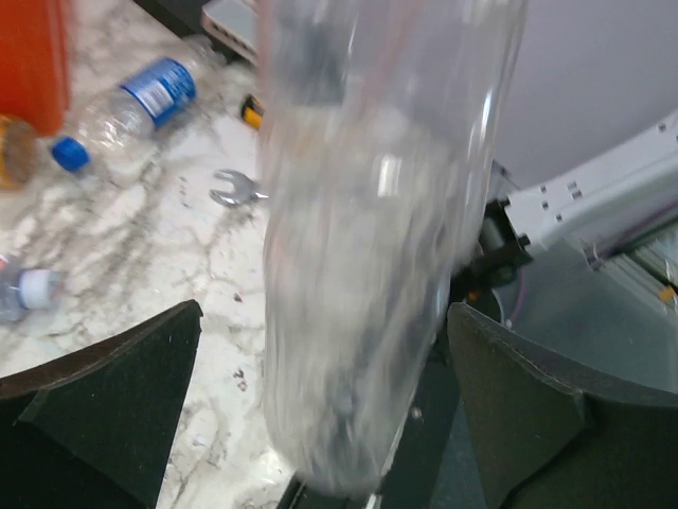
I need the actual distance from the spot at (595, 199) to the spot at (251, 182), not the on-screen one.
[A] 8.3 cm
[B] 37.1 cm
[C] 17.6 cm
B
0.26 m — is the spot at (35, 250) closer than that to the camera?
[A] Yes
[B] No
B
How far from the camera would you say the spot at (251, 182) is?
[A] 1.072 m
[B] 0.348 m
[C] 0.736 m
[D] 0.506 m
D
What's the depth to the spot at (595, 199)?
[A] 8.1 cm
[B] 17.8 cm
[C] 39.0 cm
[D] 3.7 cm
C
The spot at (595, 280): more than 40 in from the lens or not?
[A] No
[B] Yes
A
